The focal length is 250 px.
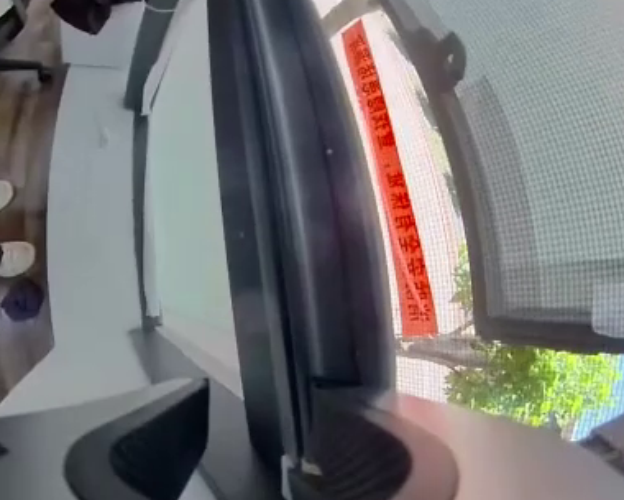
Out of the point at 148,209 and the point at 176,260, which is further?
the point at 148,209

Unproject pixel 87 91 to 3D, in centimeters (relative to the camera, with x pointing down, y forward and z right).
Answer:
(-65.6, 63.3, -84.6)

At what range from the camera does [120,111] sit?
0.722 meters

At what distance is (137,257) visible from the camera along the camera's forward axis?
728mm

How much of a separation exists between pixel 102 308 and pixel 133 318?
0.114 metres

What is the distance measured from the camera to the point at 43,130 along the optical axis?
545 mm

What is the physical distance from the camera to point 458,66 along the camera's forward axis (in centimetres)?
29.8

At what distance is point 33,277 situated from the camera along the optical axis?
508mm

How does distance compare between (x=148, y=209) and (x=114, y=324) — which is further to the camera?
(x=148, y=209)

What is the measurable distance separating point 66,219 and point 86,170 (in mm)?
196

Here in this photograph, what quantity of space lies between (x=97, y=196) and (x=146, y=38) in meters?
0.558

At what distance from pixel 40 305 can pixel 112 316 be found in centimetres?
27.0

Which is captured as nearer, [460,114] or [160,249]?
[460,114]

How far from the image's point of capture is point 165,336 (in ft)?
1.856

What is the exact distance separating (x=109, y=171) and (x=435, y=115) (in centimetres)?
97.6

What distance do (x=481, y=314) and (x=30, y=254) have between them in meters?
1.169

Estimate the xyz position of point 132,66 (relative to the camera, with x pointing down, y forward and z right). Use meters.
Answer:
(-0.664, 0.609, -0.592)

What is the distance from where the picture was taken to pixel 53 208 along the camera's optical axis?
548mm

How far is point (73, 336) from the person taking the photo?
53.9 centimetres

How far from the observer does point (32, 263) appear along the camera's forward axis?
1.663 feet

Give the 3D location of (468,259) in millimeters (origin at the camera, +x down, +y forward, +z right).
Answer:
(11, 324, 215)
